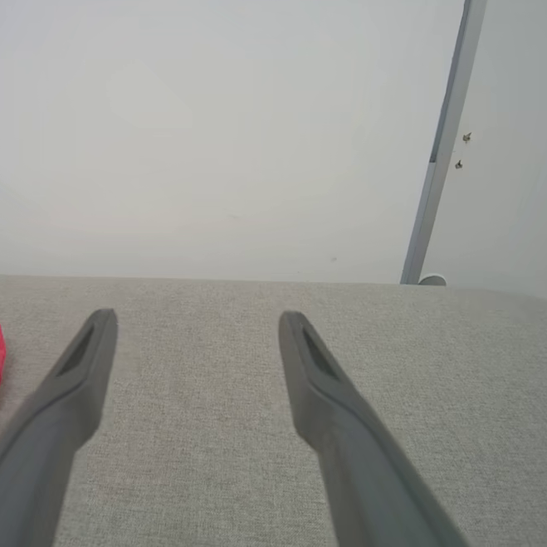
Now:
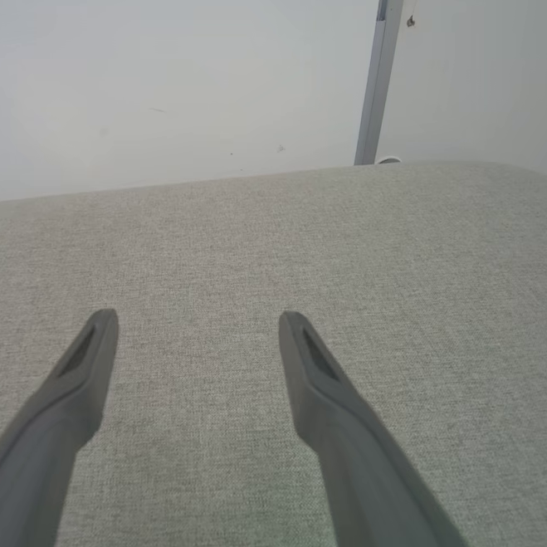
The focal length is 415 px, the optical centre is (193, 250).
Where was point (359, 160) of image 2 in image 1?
[405, 279]
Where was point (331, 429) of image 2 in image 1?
on the gripper
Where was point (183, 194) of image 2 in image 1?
[253, 293]
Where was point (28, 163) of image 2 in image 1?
[115, 246]
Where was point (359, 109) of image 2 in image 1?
[408, 233]
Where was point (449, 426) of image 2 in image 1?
[477, 519]
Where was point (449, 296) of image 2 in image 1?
[483, 413]
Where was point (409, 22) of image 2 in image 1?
[457, 165]
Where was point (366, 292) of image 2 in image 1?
[412, 400]
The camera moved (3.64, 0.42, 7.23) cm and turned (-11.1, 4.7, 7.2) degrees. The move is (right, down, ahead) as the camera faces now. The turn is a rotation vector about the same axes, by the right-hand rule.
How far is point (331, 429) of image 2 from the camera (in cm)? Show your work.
Match in image 1: it moves with the camera, so can't triangulate
Estimated depth ~ 7.6 cm
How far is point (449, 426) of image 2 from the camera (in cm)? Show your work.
Match in image 1: (477, 519)
Lens distortion: too large to triangulate
Estimated depth ~ 17.2 cm
